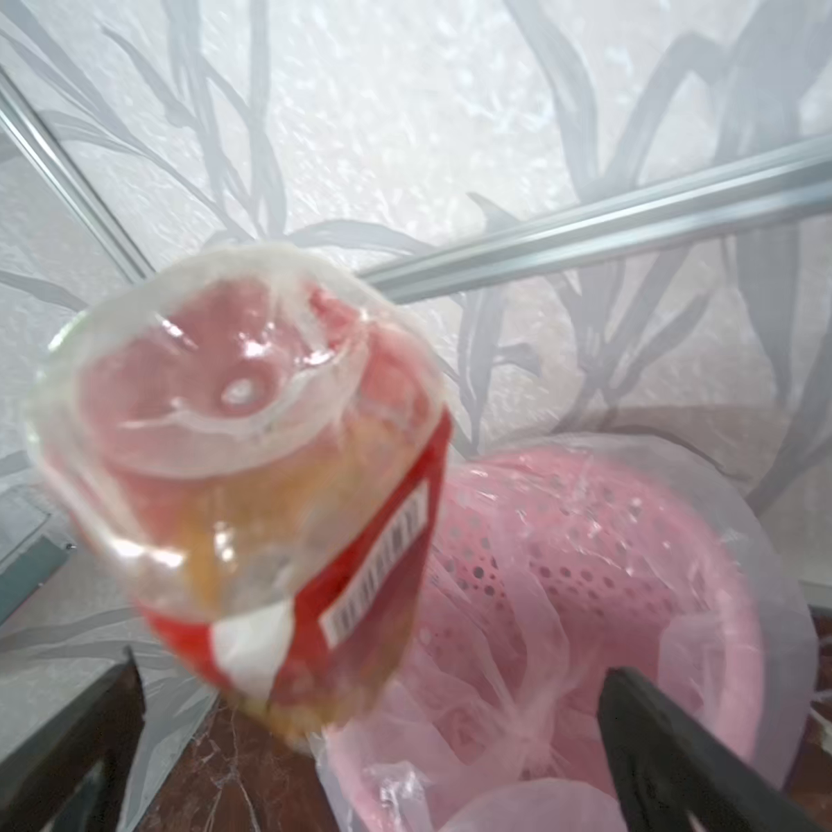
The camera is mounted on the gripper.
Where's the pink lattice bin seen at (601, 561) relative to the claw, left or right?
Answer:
From what I can see, right.
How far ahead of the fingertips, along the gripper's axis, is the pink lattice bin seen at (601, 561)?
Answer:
Close to 0.240 m.
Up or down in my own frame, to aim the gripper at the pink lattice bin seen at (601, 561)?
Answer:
Move the gripper down.
